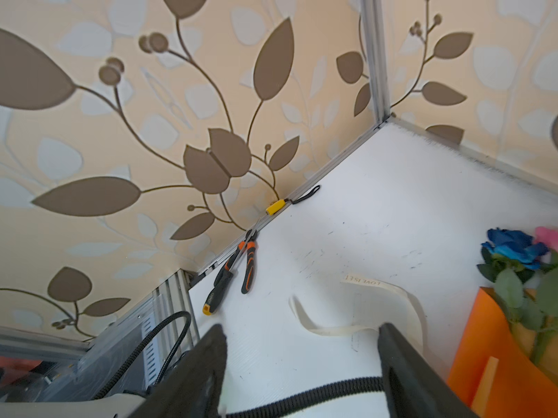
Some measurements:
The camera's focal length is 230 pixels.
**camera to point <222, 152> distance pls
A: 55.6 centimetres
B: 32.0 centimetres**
A

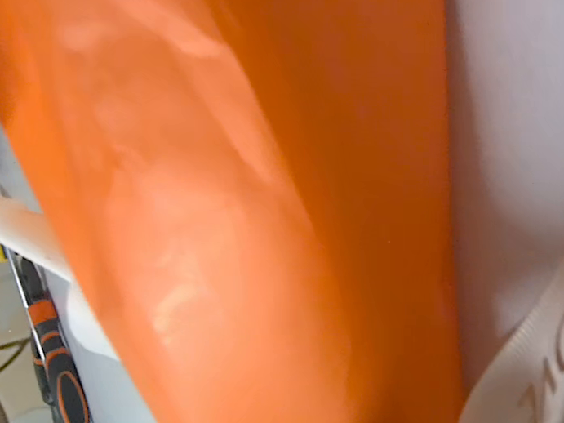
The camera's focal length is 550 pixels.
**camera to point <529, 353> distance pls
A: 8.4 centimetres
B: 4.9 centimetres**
A

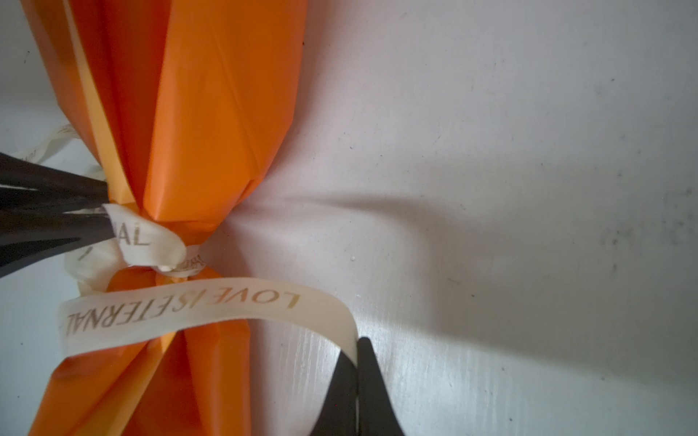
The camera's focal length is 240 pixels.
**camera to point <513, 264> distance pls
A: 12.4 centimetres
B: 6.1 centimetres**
A

